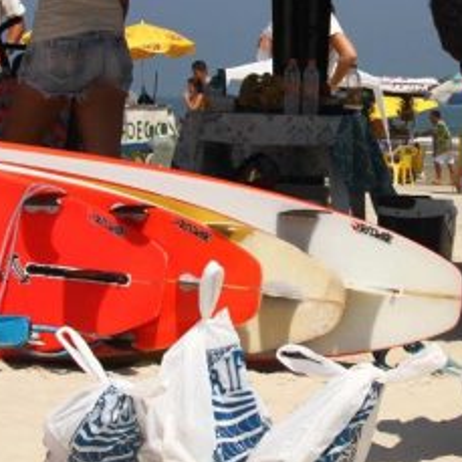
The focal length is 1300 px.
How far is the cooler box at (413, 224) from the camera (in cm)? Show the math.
Endpoints: (375, 214), (457, 214)
Physical size ≈ 37.2 cm
Apparent size = 457 − 375 = 82 px
Distance from the camera = focal length × physical size ÷ apparent size = 1300 × 37.2 ÷ 82 = 589.8 cm
